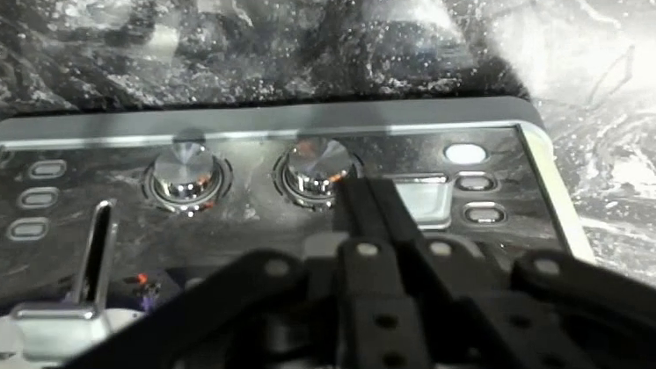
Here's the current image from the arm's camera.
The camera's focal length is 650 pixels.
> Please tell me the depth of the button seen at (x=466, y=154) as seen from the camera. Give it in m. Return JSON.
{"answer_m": 0.269}
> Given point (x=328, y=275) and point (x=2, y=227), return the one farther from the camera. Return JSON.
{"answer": "point (x=2, y=227)"}
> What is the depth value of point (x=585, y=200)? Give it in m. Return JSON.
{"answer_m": 0.387}
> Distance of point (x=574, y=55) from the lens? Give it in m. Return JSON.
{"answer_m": 0.314}
